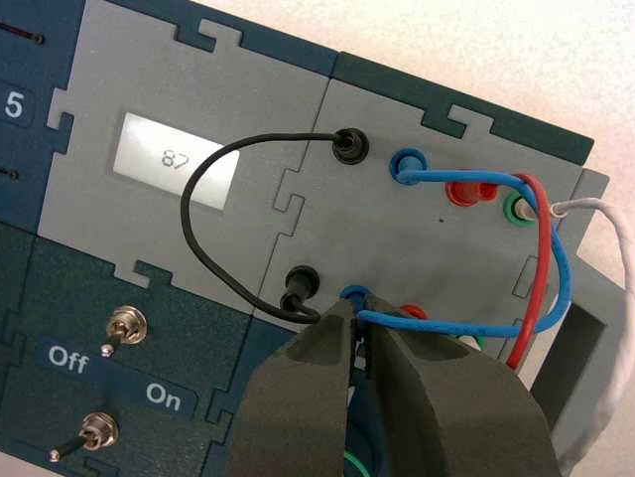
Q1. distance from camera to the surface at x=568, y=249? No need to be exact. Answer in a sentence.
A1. From the look of it, the surface at x=568, y=249 is 0.16m from the camera.

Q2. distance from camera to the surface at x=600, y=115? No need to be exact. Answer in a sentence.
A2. From the look of it, the surface at x=600, y=115 is 0.21m from the camera.

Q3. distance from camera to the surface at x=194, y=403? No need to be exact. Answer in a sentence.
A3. From the look of it, the surface at x=194, y=403 is 0.19m from the camera.

